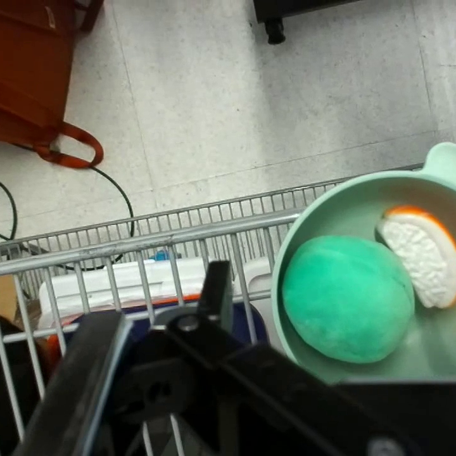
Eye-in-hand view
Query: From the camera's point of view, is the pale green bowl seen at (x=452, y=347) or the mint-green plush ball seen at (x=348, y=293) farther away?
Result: The pale green bowl
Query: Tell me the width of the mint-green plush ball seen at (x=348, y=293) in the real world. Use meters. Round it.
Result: Approx. 0.06 m
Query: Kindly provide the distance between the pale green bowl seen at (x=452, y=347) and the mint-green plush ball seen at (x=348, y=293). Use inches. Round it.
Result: Approx. 3 in
